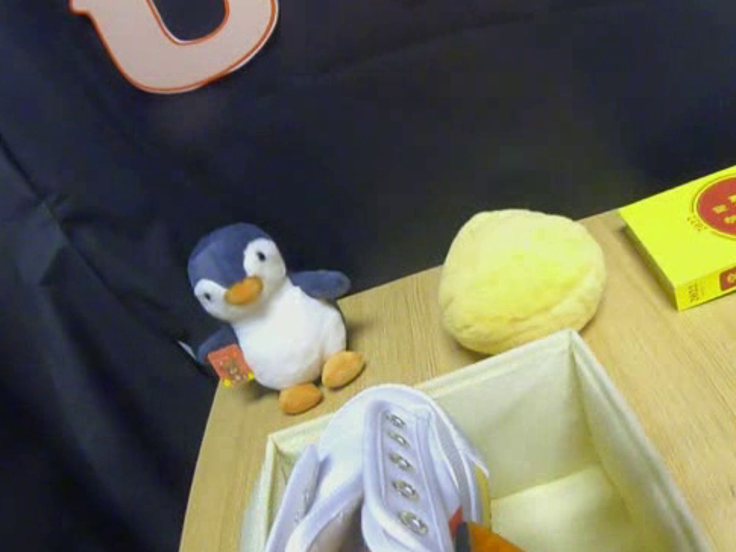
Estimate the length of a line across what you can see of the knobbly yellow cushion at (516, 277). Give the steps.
True span: about 15.7 cm
Endpoints: (439, 292), (604, 261)
Span in pixels = sqrt((604 - 439)^2 + (292 - 261)^2) = 168 px
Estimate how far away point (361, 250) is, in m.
0.770
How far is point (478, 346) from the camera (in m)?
0.463
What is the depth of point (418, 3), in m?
0.498
